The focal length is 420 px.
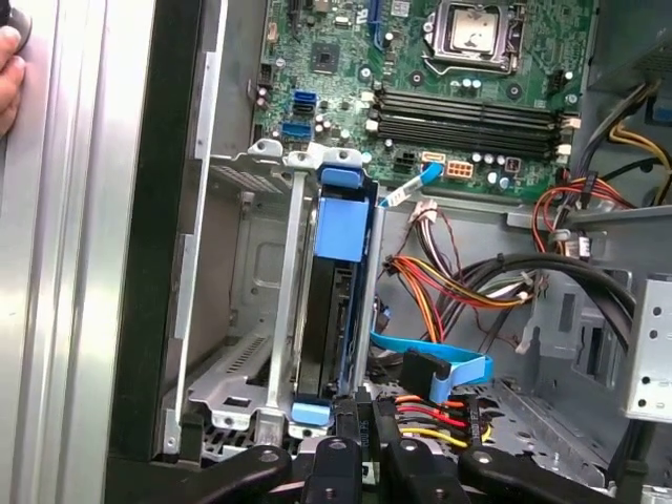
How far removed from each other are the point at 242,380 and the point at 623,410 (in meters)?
0.183

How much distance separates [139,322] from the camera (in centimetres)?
17.0

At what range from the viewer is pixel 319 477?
96 mm

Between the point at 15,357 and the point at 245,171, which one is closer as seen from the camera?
the point at 245,171

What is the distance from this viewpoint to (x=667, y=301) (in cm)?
17.6

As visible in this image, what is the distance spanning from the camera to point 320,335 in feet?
0.620

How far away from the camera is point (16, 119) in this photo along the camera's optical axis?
34.3 centimetres

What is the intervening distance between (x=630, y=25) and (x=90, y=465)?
54.0 cm

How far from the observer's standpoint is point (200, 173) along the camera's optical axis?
0.573 ft

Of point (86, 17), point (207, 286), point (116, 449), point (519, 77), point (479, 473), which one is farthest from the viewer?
point (86, 17)

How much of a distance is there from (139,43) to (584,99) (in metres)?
0.364

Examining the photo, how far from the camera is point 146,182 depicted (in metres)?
0.168

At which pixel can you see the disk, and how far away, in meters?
(342, 242), 0.183 meters

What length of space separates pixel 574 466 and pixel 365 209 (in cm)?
17.2

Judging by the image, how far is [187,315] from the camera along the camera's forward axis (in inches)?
6.95

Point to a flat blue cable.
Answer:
(468,368)

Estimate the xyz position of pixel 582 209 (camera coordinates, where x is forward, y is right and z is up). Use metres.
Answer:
(0.291, 0.174, 0.034)

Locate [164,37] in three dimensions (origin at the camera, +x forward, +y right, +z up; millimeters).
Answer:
(166, -69, 89)

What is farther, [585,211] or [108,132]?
[108,132]
